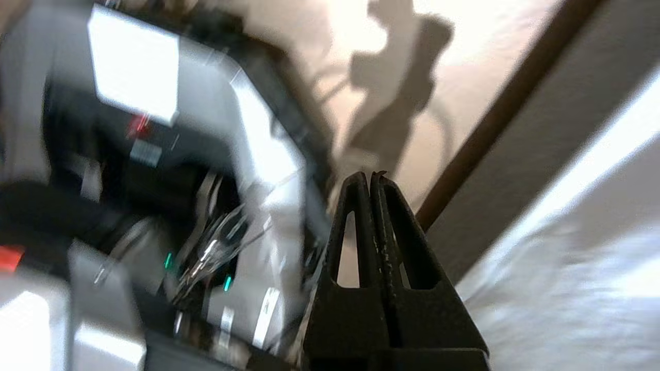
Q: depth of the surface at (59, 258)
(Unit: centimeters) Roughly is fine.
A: 29 cm
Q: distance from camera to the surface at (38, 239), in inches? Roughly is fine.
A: 12 in
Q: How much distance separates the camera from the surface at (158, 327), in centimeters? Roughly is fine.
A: 27 cm
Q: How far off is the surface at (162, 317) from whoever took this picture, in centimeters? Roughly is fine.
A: 28 cm
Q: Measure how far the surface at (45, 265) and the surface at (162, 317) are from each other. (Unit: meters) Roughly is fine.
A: 0.11 m
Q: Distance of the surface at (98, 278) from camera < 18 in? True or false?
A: True
